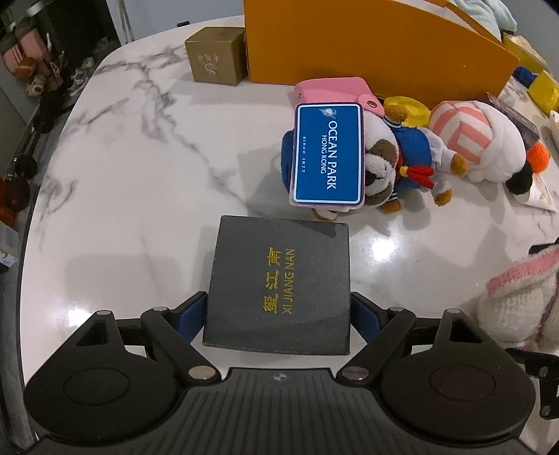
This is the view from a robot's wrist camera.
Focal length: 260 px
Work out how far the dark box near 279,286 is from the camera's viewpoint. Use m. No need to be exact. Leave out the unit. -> 0.13
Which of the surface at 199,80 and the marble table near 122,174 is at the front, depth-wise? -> marble table near 122,174
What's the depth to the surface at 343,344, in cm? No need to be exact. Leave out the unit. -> 12
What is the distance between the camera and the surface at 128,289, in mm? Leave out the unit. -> 161
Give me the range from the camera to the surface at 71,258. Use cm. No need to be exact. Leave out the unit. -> 17
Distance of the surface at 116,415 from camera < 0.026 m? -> no
